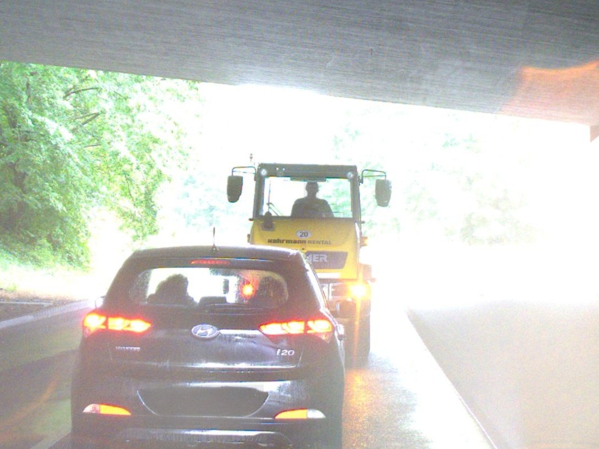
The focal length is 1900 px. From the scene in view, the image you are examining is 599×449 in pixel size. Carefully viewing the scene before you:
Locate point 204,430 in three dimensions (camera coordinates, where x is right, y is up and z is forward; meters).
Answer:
(-0.56, -1.21, 11.15)

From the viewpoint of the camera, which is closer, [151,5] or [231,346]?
[231,346]

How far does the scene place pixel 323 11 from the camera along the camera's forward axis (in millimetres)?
33223

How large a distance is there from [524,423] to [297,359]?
13.3 feet

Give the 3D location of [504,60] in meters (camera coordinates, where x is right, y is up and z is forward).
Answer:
(4.10, 3.25, 38.19)

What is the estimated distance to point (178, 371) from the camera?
11.2 meters

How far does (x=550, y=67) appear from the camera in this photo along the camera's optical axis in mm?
38911

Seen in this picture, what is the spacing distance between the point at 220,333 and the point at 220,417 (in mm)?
495

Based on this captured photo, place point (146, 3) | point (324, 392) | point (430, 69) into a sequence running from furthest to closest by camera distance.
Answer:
point (430, 69) → point (146, 3) → point (324, 392)

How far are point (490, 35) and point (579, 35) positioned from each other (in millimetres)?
1625

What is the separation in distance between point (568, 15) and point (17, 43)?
36.9 ft

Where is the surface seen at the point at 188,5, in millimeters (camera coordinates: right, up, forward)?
(-1924, 3766, 32955)

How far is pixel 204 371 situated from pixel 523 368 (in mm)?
10191

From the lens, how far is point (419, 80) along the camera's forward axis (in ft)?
136

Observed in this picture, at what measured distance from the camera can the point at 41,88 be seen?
148 feet

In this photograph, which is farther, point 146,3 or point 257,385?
point 146,3

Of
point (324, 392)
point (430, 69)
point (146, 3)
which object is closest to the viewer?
point (324, 392)

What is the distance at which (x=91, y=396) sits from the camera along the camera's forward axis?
11.2 metres

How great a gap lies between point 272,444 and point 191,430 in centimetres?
48

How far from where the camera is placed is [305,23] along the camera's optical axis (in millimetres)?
34325

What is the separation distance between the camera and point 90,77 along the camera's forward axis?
48.0m

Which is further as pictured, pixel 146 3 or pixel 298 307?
pixel 146 3

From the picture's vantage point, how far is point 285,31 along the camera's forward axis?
3544 centimetres
